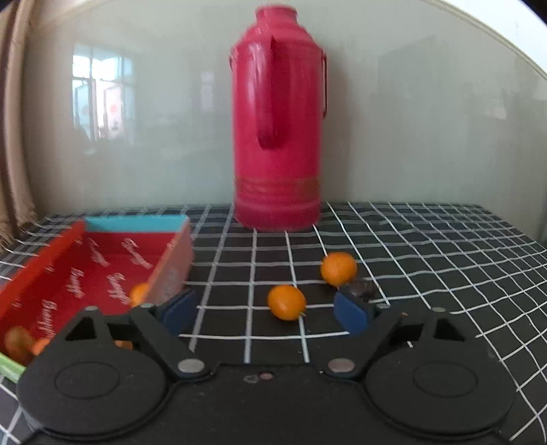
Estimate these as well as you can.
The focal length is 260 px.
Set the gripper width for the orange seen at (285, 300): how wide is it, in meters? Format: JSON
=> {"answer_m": 0.033}
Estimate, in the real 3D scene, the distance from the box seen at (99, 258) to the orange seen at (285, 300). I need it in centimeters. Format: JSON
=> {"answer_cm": 26.0}
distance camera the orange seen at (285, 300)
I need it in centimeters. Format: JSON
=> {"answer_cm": 20.7}
